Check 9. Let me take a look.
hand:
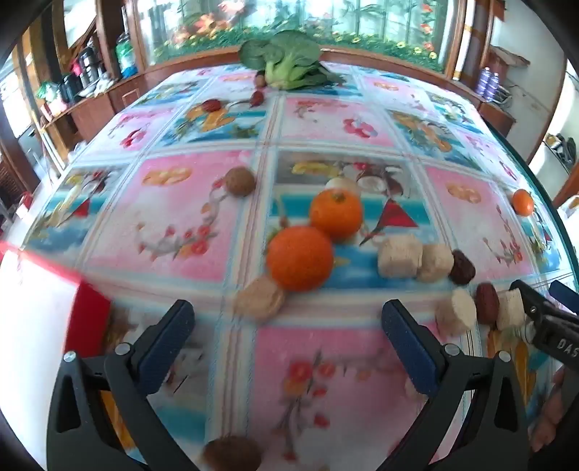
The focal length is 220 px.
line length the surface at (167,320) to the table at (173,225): 0.082 meters
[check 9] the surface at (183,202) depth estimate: 0.158 meters
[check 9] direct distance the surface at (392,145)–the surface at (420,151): 0.037 meters
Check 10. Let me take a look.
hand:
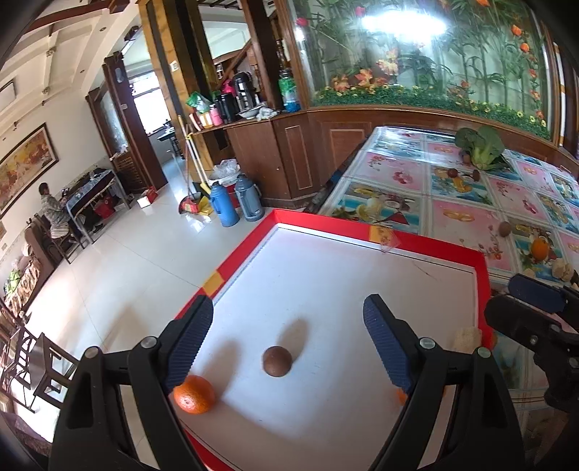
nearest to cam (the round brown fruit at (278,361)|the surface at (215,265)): the round brown fruit at (278,361)
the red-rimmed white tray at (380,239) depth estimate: 0.222 meters
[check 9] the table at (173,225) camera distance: 0.145 meters
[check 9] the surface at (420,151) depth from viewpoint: 0.203 meters
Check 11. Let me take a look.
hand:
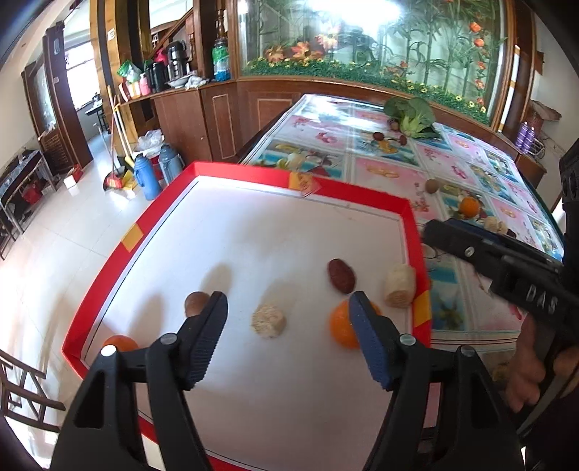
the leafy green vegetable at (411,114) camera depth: 0.397 meters
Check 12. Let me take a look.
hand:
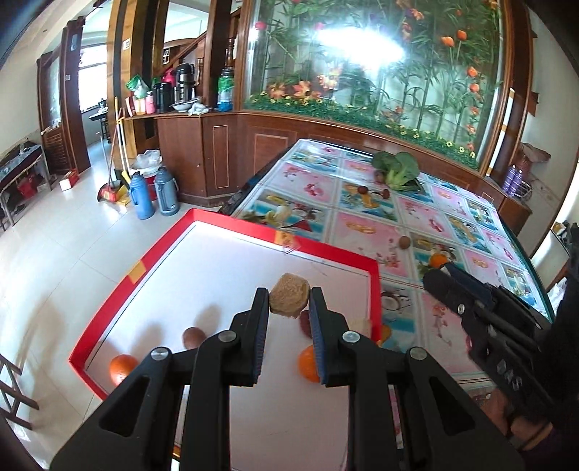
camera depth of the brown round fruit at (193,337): 0.163 meters
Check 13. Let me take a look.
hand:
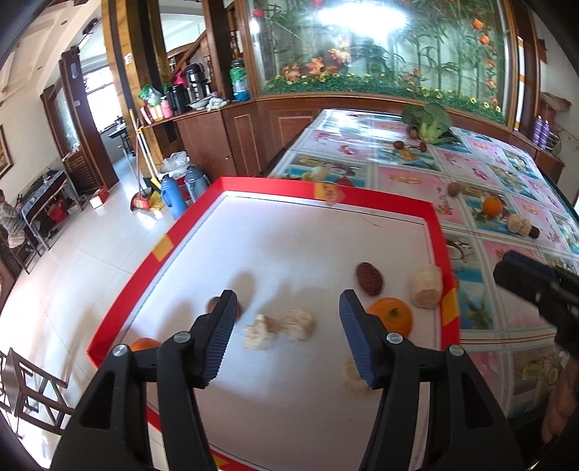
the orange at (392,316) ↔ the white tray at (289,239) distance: 0.128 meters
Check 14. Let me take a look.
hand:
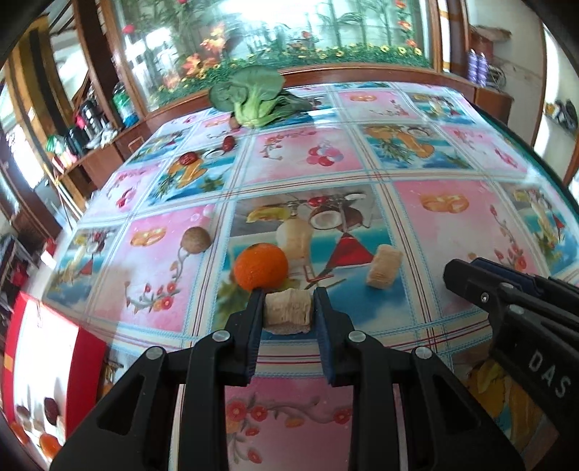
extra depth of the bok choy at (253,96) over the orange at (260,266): 0.155 meters
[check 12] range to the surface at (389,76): 0.998 meters
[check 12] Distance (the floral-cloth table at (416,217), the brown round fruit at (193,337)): 0.473 meters
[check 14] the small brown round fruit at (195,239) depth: 0.161 meters
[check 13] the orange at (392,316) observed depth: 0.118 meters
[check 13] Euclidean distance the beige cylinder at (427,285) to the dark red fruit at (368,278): 0.047 meters
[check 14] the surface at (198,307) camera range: 0.140 meters
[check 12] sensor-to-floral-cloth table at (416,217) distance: 0.434 meters
